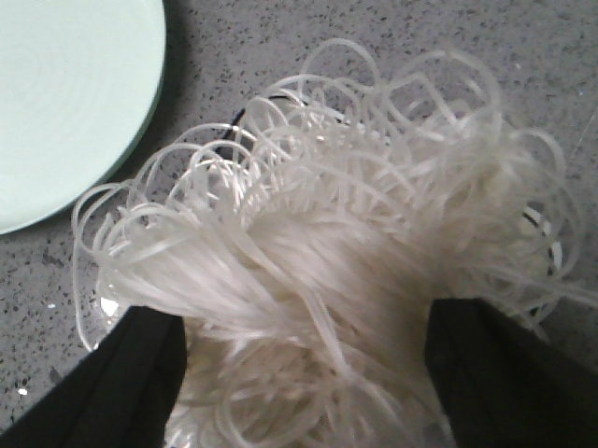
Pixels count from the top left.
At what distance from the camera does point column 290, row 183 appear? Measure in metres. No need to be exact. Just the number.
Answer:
0.14
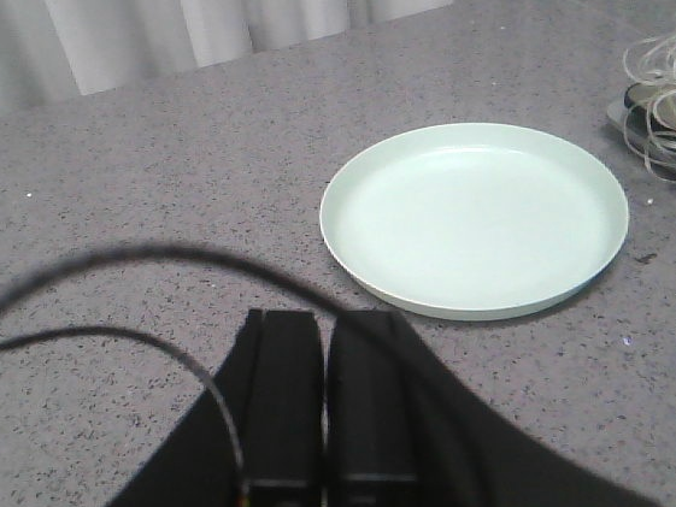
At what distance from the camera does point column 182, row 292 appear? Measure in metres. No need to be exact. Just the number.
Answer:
0.37
